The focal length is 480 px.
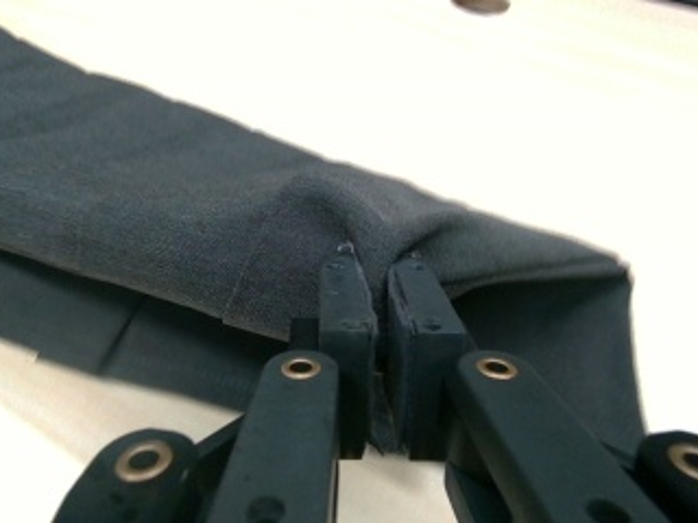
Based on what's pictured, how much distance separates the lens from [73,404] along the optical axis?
177 millimetres

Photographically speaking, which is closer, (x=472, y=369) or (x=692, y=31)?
(x=472, y=369)

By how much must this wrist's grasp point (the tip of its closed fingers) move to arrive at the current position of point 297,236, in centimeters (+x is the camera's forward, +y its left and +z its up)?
(3.2, 2.0, 1.4)

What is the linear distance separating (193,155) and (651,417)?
0.759 feet

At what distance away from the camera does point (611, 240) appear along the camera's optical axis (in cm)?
24.5

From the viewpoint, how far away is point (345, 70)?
0.33 meters

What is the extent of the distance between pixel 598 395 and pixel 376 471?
0.09 meters

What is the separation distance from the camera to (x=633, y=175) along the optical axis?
276mm

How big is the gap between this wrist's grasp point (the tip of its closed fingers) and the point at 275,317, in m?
0.04

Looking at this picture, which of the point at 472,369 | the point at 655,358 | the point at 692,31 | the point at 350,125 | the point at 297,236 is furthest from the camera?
the point at 692,31

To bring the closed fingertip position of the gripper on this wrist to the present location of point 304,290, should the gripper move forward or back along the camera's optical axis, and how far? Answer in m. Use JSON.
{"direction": "forward", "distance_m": 0.027}

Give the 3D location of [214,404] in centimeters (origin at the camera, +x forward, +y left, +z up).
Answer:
(17.6, 5.1, -5.4)

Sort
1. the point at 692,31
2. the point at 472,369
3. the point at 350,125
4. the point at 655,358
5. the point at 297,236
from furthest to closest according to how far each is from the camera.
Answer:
the point at 692,31
the point at 350,125
the point at 655,358
the point at 297,236
the point at 472,369

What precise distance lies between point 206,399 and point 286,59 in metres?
0.25

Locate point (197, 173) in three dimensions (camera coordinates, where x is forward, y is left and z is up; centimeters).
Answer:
(22.6, 7.3, 4.3)

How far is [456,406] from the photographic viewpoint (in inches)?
2.70

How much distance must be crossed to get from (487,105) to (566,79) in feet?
0.23

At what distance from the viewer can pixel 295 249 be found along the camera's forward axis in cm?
14.3

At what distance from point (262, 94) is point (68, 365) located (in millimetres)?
199

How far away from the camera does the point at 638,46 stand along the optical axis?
369 millimetres

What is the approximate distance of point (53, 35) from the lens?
1.095 feet

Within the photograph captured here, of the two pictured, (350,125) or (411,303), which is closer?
(411,303)

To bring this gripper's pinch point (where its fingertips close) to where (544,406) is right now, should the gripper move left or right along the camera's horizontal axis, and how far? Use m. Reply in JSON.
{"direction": "right", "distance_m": 0.021}

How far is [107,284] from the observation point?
19.9 centimetres

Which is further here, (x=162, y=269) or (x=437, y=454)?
(x=162, y=269)

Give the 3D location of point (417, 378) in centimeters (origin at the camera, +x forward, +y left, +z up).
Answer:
(7.7, -1.1, -1.9)

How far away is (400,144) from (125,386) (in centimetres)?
19.3
